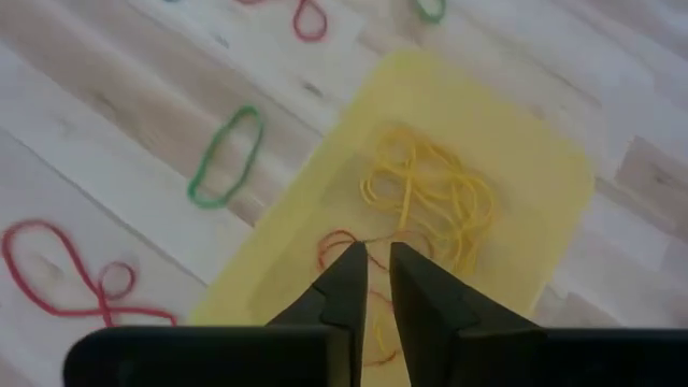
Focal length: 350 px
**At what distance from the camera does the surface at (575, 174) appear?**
Roughly 25.2cm

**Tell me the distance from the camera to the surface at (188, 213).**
Roughly 22.6cm

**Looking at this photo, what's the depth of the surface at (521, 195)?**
Roughly 24.5cm

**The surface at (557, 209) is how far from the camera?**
Roughly 24.5cm

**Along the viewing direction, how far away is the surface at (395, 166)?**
Roughly 24.3cm

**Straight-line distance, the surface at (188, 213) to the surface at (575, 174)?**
Roughly 27.1cm

